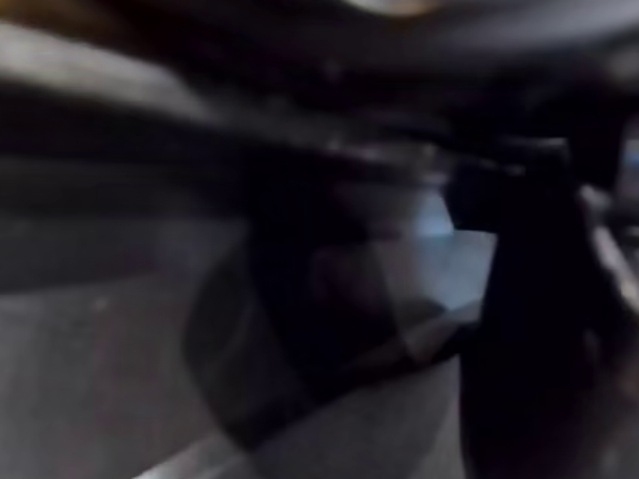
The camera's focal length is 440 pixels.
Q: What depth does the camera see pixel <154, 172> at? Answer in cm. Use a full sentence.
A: The z-distance from the camera to pixel <154, 172> is 6.2cm.
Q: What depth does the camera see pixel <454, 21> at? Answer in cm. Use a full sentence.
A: The z-distance from the camera to pixel <454, 21> is 4.8cm.
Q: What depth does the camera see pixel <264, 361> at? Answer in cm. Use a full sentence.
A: The z-distance from the camera to pixel <264, 361> is 8.0cm.
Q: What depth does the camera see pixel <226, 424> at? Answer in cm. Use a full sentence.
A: The z-distance from the camera to pixel <226, 424> is 7.8cm.
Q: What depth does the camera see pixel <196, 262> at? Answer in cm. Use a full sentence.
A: The z-distance from the camera to pixel <196, 262> is 7.3cm.
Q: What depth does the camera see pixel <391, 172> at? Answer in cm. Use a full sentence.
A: The z-distance from the camera to pixel <391, 172> is 6.5cm.
